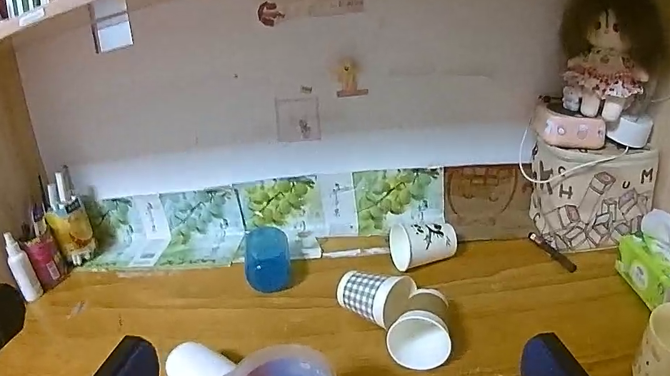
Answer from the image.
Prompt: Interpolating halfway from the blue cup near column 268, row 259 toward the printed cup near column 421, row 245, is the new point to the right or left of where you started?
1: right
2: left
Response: 1

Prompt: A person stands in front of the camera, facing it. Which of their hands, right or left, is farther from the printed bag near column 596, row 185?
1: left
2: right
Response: 2

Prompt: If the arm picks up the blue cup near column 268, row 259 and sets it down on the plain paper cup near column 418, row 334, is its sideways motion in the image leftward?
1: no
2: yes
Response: 1

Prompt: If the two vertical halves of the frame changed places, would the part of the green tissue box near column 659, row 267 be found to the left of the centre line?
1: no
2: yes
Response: 2

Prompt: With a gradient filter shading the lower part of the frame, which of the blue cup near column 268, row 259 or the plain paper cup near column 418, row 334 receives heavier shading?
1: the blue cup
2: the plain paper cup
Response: 2

